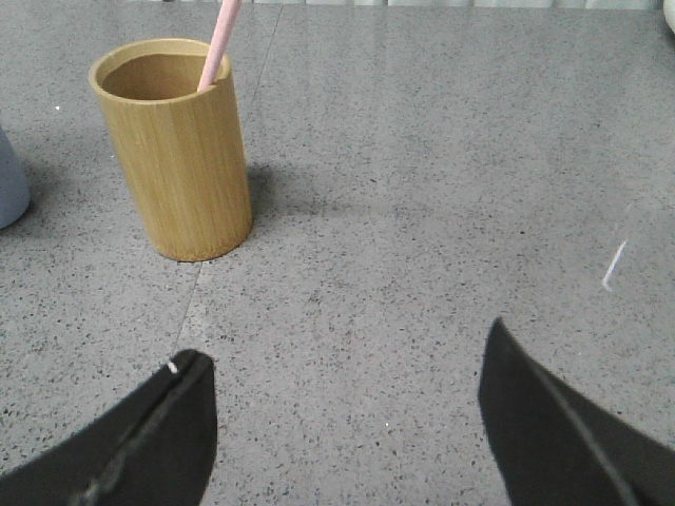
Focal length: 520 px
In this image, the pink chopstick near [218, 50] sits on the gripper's left.
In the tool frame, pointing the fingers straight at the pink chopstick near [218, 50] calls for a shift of 67 millimeters to the left and 68 millimeters up.
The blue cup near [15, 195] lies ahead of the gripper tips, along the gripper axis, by 283 millimeters.
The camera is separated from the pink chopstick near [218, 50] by 282 millimeters.
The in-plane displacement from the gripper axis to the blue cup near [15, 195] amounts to 246 millimeters to the left and 36 millimeters down.
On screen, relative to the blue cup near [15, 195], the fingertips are lower.
